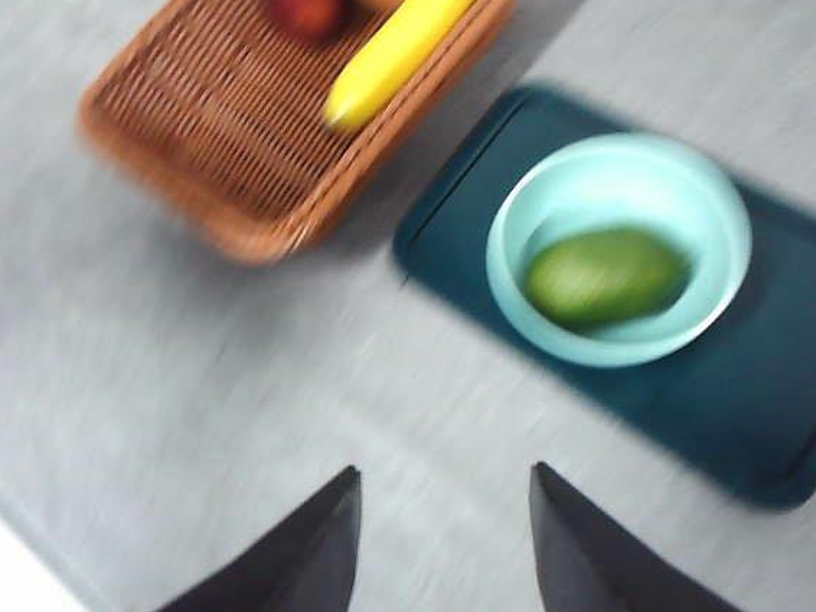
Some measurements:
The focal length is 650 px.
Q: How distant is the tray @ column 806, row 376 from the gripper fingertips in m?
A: 0.285
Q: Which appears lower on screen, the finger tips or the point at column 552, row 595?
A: the point at column 552, row 595
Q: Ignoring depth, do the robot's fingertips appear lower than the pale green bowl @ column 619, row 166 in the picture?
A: yes
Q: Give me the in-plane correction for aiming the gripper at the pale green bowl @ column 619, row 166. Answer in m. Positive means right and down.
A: (+0.093, -0.028)
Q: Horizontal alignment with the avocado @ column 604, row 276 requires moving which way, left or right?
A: right
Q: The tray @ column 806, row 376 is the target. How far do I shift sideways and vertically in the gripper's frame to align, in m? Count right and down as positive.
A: (+0.188, +0.072)
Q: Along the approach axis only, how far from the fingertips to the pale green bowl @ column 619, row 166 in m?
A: 0.247
